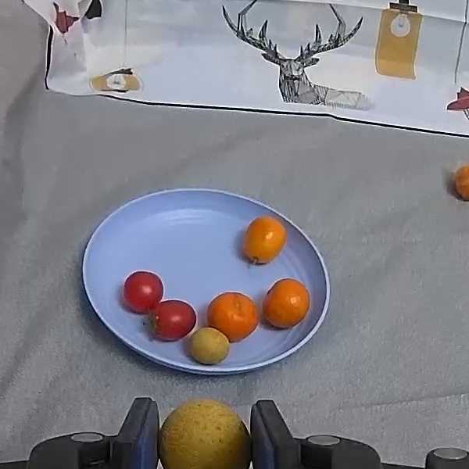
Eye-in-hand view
By the rule that equal-sized things look smaller with distance, which of two equal-sized objects at these positions would seem largest, the small yellow fruit @ <209, 344> or the yellow-green fruit @ <205, 439>?
Answer:
the yellow-green fruit
If the camera faces along -z, as in OpenGL, which would have the smaller z coordinate, the small yellow fruit @ <209, 344> or the yellow-green fruit @ <205, 439>?
Answer:
the small yellow fruit
